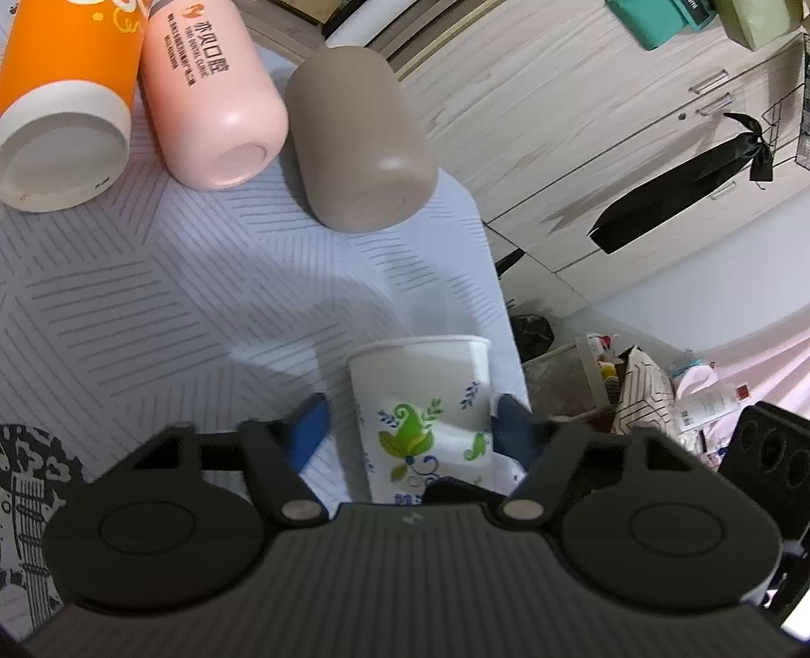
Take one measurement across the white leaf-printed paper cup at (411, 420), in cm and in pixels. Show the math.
Physical size ≈ 5.1 cm
Edges: (359, 425), (490, 414)
Size in the image = √((490 − 359)² + (425 − 414)²) = 131 px
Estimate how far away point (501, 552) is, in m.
0.049
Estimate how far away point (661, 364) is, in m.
1.039
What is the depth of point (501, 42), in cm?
43.0
